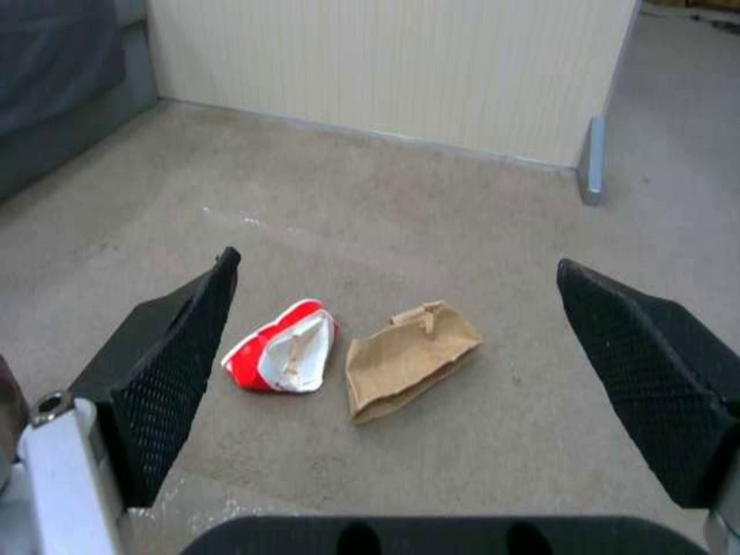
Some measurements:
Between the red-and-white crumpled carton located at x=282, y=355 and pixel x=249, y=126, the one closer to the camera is the red-and-white crumpled carton located at x=282, y=355.
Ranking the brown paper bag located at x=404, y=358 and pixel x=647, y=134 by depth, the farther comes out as pixel x=647, y=134.
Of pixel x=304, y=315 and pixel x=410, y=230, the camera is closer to pixel x=304, y=315.
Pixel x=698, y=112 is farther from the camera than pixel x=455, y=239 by 63 centimeters.
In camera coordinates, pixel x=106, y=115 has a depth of 97 centimeters.
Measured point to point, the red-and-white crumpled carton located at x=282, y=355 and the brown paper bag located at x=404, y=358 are 16 centimeters apart.
